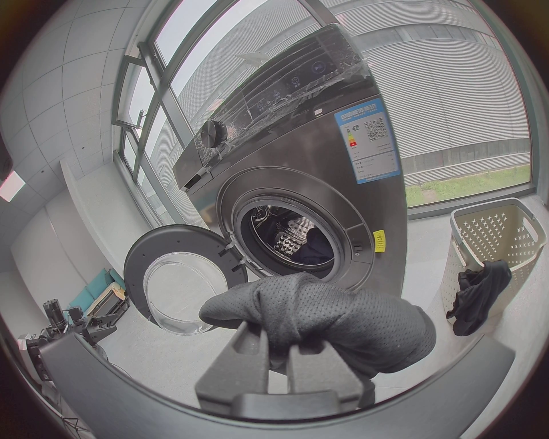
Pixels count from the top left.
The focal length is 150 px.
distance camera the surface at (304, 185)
It's roughly 10.2 inches from the lens.
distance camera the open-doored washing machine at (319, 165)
It's roughly 8.7 inches from the lens.
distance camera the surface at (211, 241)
It's roughly 17.7 inches from the lens.
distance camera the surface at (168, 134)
It's roughly 55.5 inches from the lens.
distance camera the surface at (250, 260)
It's roughly 20.8 inches from the lens.
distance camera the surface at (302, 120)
It's roughly 7.5 inches from the lens.
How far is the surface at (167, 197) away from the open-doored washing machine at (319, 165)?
111.3 inches
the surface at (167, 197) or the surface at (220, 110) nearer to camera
The nearer one is the surface at (220, 110).
